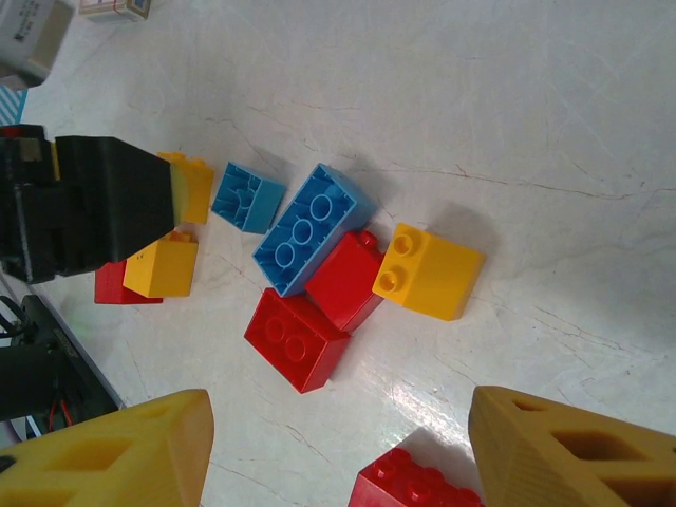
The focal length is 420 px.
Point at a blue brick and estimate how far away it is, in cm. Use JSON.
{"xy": [330, 206], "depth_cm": 21.0}
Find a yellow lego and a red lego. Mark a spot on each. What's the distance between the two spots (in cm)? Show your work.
Yellow lego: at (428, 274), depth ≈ 16.7 cm
Red lego: at (289, 332), depth ≈ 21.0 cm
Offset in the image plane ≈ 6.8 cm
Depth offset = 21.0 − 16.7 = 4.3 cm
Distance = √(offset in the image plane² + depth offset²) = √(6.8² + 4.3²) = 8.0 cm
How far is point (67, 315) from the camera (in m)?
0.40
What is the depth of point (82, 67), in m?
0.41
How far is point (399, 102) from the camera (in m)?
0.21
